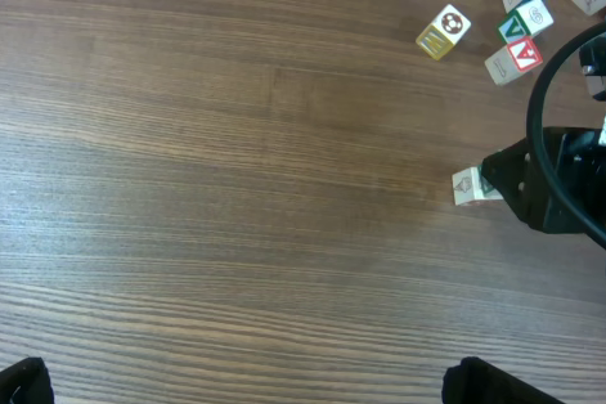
[request] Does the cube at column 516, row 58 sit on the left-hand side of the gripper in this picture? Reply YES or NO.
[reply] NO
